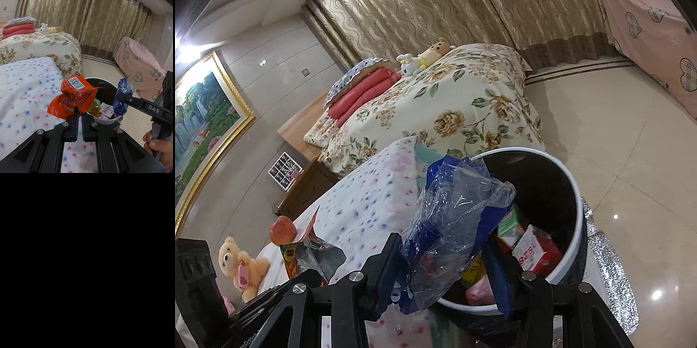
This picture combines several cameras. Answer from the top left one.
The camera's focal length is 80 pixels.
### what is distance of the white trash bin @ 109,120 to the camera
0.212 m

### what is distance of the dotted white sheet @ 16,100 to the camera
0.154 m

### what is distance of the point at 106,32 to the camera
1.636 m

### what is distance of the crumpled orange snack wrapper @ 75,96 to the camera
0.099 m

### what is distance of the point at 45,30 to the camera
0.895 m

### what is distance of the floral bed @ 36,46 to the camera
0.682 m

